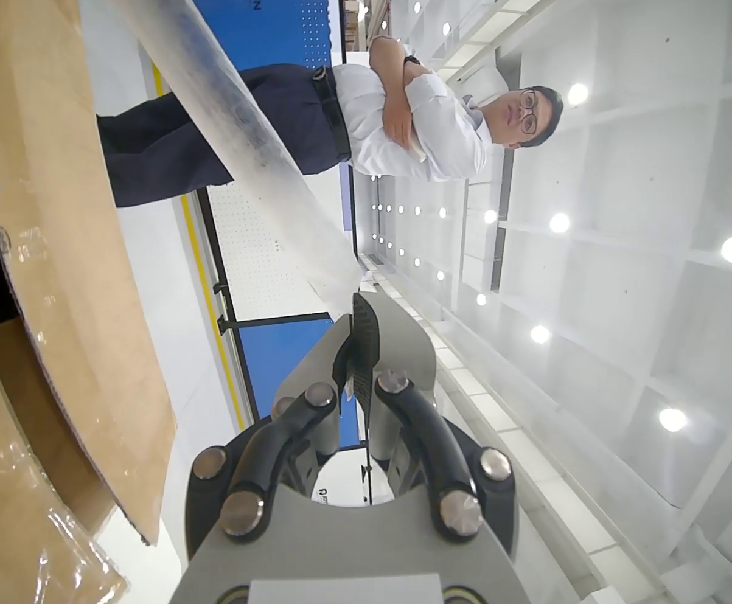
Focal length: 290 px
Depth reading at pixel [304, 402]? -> 0.08 metres
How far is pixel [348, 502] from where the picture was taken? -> 2.99 metres
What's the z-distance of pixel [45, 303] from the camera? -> 0.12 metres
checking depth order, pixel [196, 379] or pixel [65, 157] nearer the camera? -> pixel [65, 157]
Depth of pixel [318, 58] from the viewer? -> 1.52 metres
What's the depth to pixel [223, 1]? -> 1.36 metres
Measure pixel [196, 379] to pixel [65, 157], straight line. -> 2.02 metres
